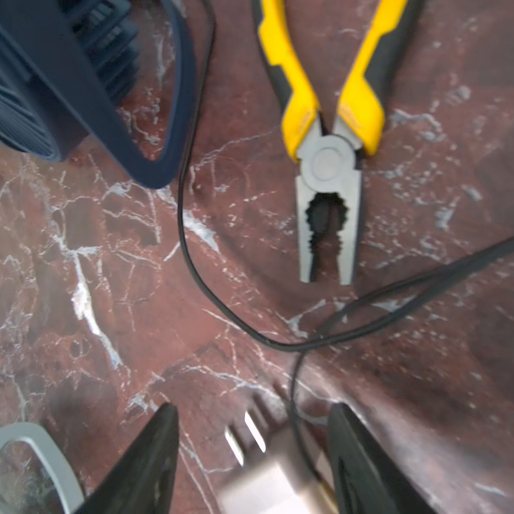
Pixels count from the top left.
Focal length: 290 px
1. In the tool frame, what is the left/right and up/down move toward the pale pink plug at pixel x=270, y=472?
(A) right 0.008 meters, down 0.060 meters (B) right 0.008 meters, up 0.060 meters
(A)
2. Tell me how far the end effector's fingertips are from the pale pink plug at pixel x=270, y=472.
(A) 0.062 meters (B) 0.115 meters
(A)
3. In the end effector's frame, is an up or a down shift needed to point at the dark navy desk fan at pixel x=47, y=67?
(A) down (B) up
(B)
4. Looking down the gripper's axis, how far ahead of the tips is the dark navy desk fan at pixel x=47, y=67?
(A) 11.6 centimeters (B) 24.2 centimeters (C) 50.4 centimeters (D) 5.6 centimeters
(D)
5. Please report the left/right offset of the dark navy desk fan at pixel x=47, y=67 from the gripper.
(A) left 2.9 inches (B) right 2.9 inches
(A)
